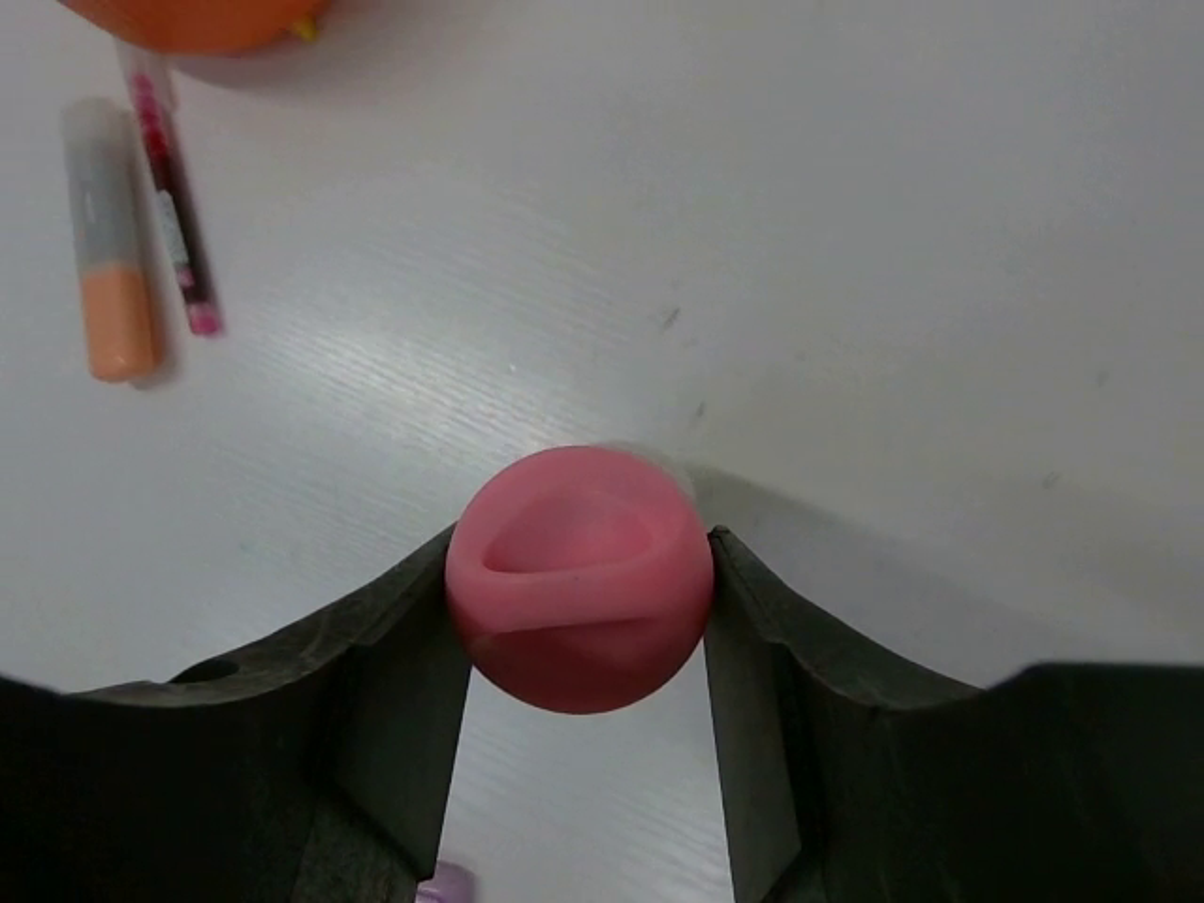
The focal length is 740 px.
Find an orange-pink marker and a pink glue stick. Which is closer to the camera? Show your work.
Orange-pink marker: at (119, 315), depth ~ 28.6 cm
Pink glue stick: at (578, 555), depth ~ 12.1 cm
Comparison: 12.1 < 28.6
Closer: pink glue stick
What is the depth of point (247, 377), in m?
0.294
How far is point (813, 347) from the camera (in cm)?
26.3
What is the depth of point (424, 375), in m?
0.283
